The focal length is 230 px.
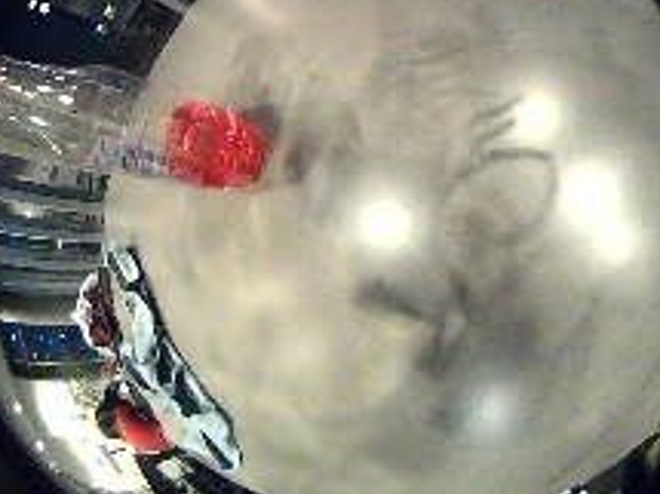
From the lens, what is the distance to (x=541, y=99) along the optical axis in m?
0.07

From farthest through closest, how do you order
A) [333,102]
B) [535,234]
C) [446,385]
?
[333,102] → [446,385] → [535,234]

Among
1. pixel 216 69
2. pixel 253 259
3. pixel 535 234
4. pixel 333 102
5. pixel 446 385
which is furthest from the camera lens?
pixel 216 69

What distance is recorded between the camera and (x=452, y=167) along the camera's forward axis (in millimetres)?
99

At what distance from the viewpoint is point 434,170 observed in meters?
0.10

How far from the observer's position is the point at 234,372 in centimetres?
21.3

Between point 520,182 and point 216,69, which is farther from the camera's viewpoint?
point 216,69

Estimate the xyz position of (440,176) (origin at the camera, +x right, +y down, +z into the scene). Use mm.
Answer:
(55, -34, 104)

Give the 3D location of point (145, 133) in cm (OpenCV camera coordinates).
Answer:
(-37.9, -19.8, 35.4)

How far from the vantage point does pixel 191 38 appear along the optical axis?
27.5 cm

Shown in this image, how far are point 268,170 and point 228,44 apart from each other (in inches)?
8.12

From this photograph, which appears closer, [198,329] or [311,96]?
[311,96]

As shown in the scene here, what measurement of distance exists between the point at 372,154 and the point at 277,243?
90 mm

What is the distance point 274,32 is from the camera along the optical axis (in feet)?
0.52

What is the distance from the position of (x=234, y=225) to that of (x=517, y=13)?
258 mm

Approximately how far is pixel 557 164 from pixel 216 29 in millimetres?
430

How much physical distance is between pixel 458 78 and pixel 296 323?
0.18 m

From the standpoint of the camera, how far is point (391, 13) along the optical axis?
0.10m

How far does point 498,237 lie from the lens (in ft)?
0.30

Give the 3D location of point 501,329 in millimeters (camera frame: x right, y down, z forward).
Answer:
(80, 45, 94)

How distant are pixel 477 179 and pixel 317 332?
13.1 centimetres

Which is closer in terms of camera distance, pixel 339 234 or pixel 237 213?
pixel 339 234

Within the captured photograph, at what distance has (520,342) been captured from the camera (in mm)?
89
